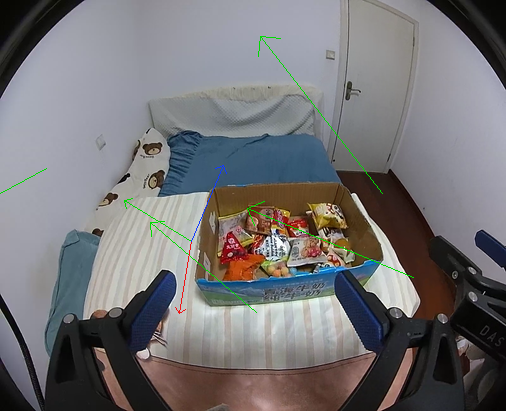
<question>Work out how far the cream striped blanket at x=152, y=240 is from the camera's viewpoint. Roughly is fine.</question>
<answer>468 mm</answer>
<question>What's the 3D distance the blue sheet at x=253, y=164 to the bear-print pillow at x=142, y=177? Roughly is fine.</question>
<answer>770 mm</answer>
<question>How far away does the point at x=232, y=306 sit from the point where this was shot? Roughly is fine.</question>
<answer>358 mm</answer>
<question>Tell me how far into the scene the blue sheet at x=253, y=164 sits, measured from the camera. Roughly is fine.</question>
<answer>1292 mm</answer>
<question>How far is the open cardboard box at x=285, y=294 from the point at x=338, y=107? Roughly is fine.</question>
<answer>1800 mm</answer>
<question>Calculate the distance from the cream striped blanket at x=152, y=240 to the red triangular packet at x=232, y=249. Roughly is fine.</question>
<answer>252 mm</answer>
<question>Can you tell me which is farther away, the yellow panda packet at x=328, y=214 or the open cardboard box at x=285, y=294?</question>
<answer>the yellow panda packet</answer>
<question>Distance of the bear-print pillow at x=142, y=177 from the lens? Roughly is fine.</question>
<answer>1148 mm</answer>
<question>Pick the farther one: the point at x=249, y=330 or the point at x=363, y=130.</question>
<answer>the point at x=363, y=130</answer>
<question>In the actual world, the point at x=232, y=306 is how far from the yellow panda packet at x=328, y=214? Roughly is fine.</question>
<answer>286 mm</answer>
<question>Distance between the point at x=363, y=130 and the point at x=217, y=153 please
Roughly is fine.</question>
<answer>1484 mm</answer>
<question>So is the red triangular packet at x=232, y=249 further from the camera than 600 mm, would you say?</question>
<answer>no</answer>
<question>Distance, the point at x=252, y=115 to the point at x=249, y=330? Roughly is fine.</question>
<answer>1581 mm</answer>
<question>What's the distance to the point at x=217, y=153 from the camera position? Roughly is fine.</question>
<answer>1405 mm</answer>
